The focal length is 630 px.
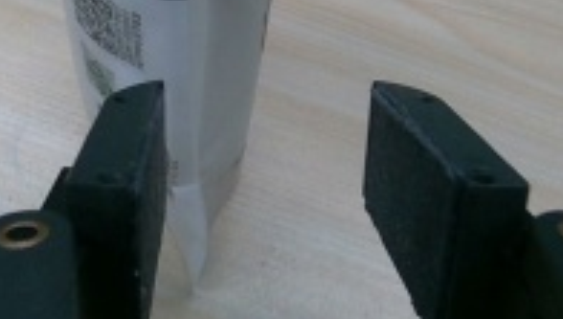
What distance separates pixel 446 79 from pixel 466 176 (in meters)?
0.159

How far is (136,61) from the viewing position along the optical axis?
0.377 feet

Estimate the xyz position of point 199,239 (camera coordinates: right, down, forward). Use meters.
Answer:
(-0.020, 0.019, 0.152)

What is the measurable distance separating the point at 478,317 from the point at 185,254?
0.094 meters

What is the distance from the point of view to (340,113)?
0.210m

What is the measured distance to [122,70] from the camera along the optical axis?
120 millimetres

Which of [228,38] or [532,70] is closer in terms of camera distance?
[228,38]

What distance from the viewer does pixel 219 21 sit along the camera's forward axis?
0.354ft

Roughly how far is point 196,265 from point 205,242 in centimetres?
1.1

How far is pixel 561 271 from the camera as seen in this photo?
2.67 inches

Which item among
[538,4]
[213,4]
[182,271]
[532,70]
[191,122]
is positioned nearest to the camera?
[213,4]

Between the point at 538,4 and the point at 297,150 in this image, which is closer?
the point at 297,150

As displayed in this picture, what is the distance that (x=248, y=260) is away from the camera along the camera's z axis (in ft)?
0.571

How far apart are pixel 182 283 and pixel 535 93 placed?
142 mm

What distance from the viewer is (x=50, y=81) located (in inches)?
7.83

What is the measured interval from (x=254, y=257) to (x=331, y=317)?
25 mm

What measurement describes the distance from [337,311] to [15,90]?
12.0 cm

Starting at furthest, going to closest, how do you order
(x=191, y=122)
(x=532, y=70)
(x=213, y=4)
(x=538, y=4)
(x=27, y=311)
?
(x=538, y=4) > (x=532, y=70) > (x=191, y=122) > (x=213, y=4) > (x=27, y=311)

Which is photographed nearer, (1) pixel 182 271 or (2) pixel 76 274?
(2) pixel 76 274

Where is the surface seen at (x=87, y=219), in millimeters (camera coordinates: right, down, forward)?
(-23, 7, 72)

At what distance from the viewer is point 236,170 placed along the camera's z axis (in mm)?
177

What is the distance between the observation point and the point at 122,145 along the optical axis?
79 mm

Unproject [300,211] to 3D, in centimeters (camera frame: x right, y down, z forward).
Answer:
(0.5, 1.5, 18.6)
